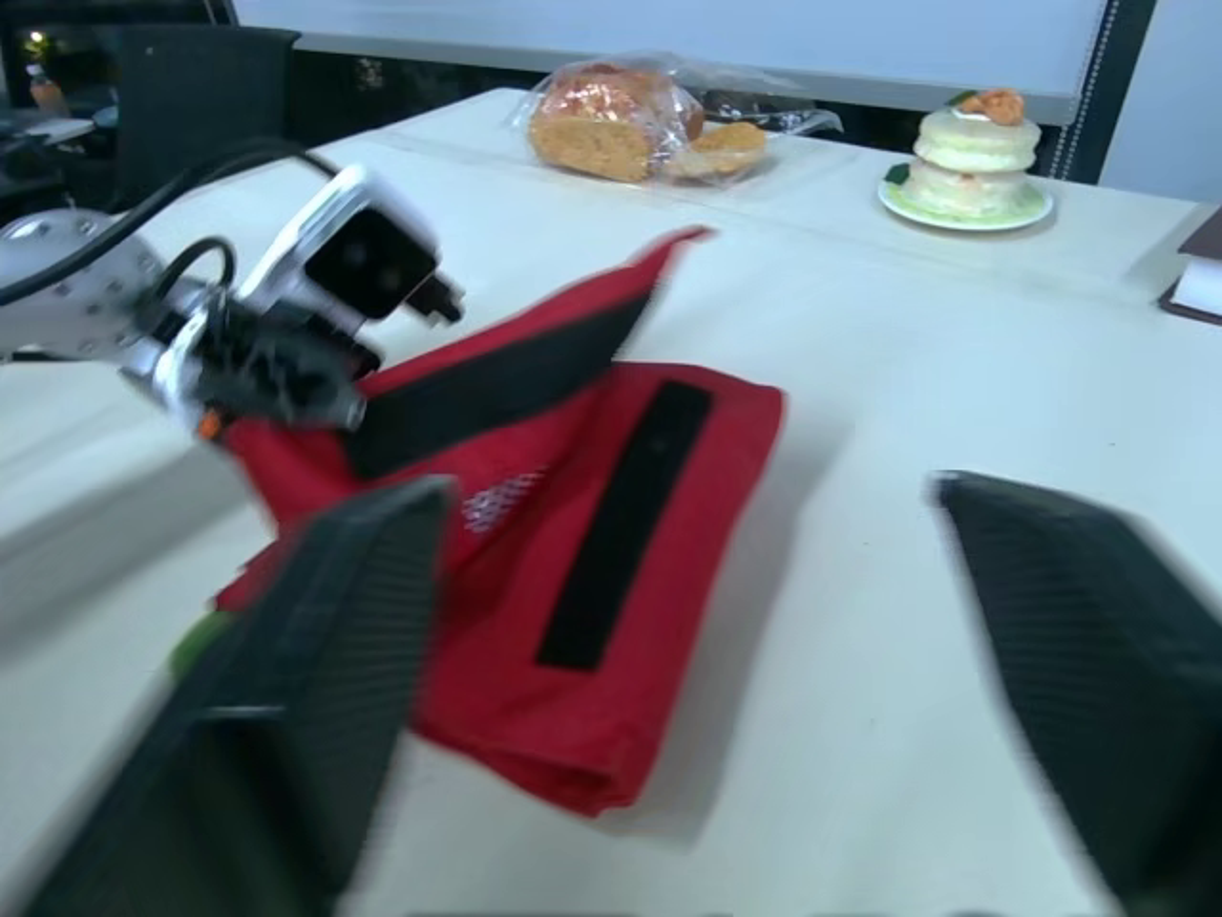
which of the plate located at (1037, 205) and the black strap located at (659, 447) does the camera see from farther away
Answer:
plate
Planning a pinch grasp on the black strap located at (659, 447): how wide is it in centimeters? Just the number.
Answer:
2
